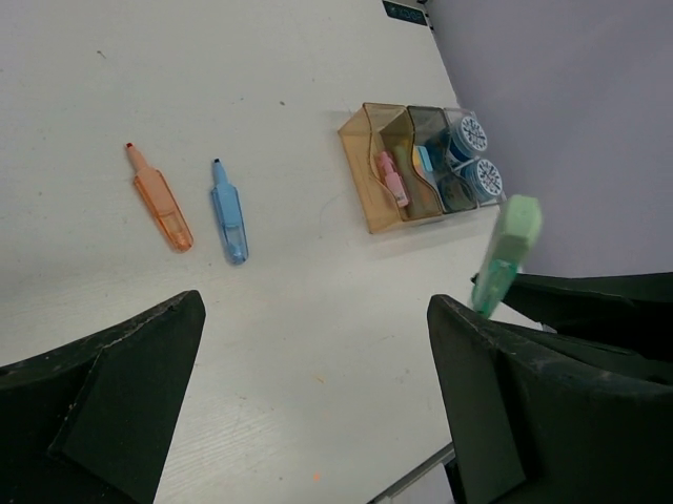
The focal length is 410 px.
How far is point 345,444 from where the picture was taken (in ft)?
1.469

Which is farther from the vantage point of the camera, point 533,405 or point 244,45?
point 244,45

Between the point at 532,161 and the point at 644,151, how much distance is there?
0.164m

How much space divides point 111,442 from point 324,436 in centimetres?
38.1

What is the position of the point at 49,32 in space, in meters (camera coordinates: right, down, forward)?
(-0.268, -0.216, 0.393)

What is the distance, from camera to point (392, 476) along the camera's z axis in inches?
18.46

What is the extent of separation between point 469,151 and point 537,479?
0.597 m

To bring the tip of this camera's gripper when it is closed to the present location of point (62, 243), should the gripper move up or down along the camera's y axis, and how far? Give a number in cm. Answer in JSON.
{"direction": "up", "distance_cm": 2.8}

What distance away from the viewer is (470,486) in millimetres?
105

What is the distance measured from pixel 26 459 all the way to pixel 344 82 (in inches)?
24.08

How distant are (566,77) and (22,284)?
785 millimetres

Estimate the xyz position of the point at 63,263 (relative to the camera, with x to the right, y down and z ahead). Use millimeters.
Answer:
(-226, 6, 349)

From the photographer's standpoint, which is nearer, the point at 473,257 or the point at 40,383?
the point at 40,383

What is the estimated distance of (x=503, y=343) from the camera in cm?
9.3

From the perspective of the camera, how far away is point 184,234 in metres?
0.403

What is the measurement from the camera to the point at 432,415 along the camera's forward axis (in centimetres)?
52.6

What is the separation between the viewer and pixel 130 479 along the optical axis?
9.9 cm

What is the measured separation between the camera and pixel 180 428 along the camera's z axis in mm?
364

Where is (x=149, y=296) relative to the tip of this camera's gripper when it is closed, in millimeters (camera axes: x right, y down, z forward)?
(-160, 21, 230)

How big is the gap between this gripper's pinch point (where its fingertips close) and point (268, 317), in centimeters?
29.9

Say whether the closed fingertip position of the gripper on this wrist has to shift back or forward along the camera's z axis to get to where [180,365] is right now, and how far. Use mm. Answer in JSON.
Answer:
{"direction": "back", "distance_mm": 20}

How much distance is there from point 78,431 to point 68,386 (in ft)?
0.033

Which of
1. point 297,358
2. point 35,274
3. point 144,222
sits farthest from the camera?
point 297,358

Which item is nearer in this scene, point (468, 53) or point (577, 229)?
point (577, 229)

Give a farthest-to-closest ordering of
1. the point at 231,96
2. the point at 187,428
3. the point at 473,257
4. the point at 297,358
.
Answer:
the point at 473,257 > the point at 231,96 > the point at 297,358 > the point at 187,428

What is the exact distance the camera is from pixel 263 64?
527mm

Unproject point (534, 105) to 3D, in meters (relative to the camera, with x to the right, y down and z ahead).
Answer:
(0.358, -0.262, 0.712)
